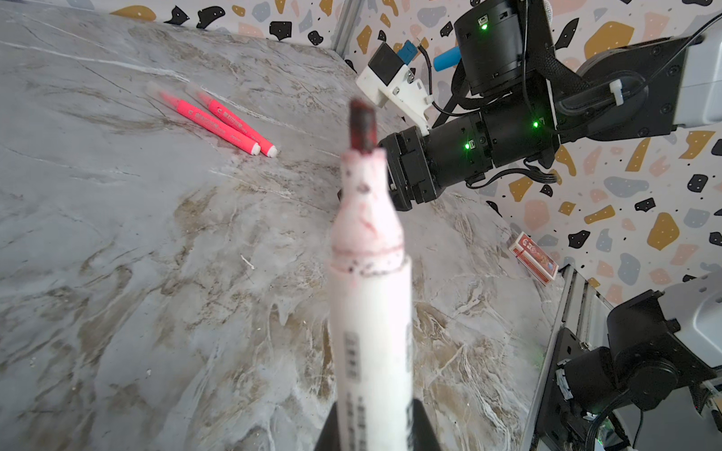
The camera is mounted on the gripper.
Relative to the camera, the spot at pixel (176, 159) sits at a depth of 340 mm.
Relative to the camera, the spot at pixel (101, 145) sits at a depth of 311 mm.
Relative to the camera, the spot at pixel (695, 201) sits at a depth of 469 mm.
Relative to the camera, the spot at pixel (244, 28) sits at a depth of 623 mm.
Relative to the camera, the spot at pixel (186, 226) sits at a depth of 293 mm.
